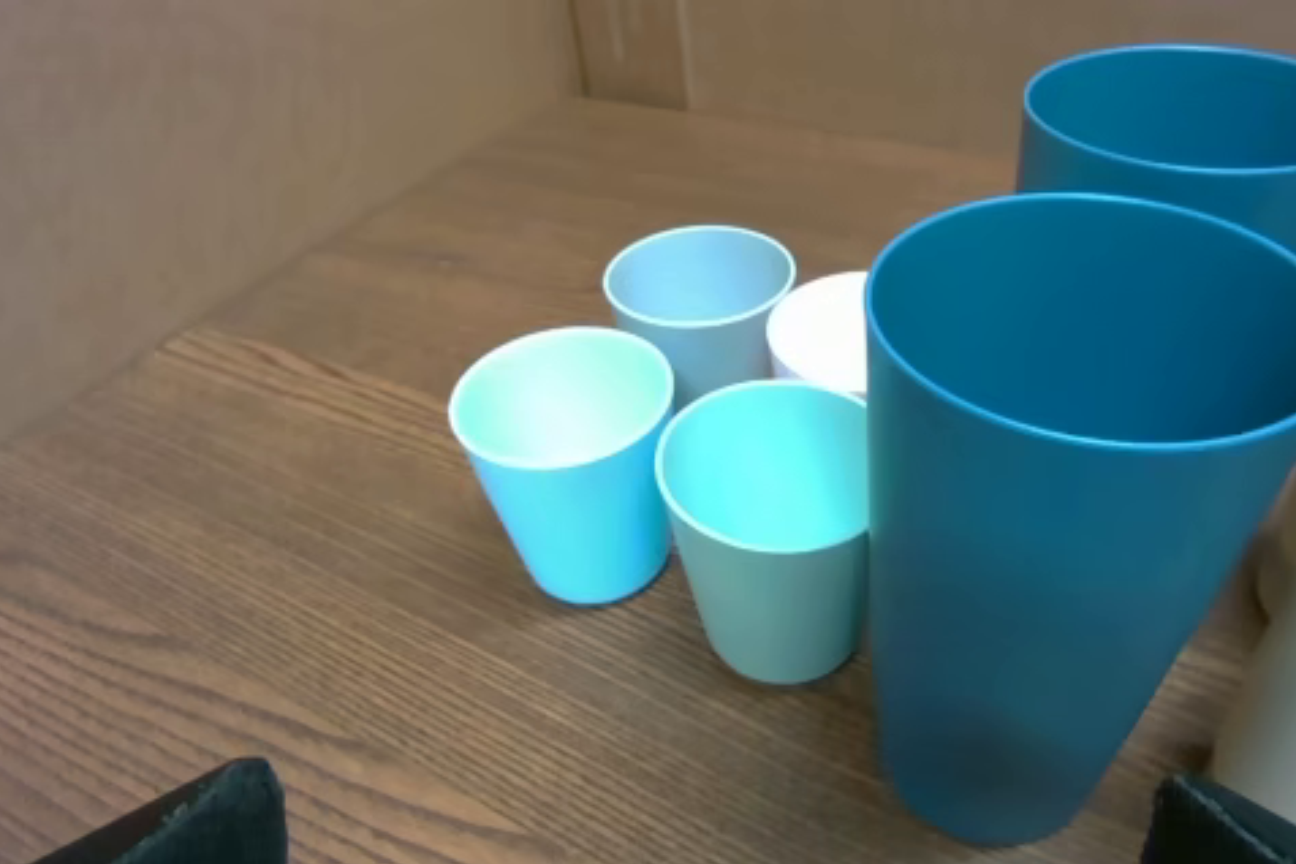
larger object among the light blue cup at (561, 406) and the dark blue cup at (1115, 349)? The dark blue cup
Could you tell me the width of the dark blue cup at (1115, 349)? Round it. 3 inches
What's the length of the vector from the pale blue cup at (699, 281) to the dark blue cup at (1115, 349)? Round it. 8 inches
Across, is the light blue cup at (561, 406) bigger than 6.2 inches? No
